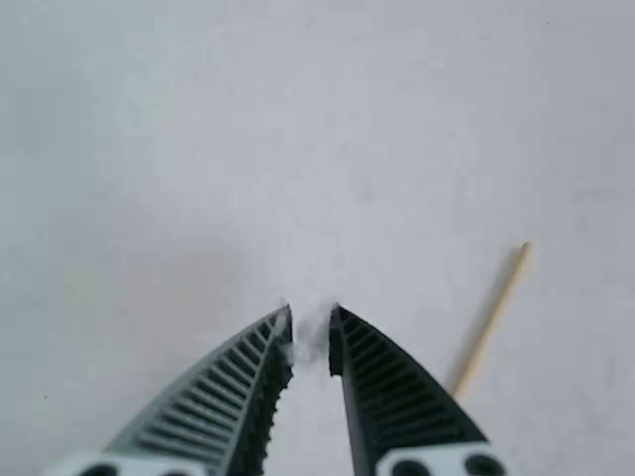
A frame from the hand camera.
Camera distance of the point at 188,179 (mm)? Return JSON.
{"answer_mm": 187}
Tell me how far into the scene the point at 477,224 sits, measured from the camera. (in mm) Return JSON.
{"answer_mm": 183}
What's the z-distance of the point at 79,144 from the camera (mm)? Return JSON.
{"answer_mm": 189}
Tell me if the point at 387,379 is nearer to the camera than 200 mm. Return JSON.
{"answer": true}
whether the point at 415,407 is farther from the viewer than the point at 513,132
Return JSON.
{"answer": false}
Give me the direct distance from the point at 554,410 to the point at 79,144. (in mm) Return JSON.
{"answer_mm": 216}
